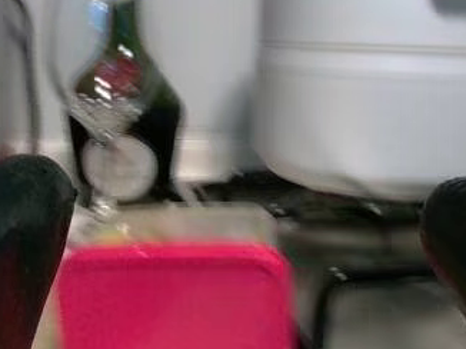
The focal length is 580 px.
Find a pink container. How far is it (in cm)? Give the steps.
Pixel: (169, 321)
Endpoints: (57, 320), (290, 320)
Apparent size = 290 - 57 = 233 px
Physical size ~ 9.1 cm
Distance = focal length * physical size / apparent size = 580 * 9.1 / 233 = 22.7 cm
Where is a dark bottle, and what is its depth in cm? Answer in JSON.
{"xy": [133, 172], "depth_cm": 46.2}
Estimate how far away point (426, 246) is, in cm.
10.1
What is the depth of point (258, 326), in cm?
22.3
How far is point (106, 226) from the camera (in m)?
0.26
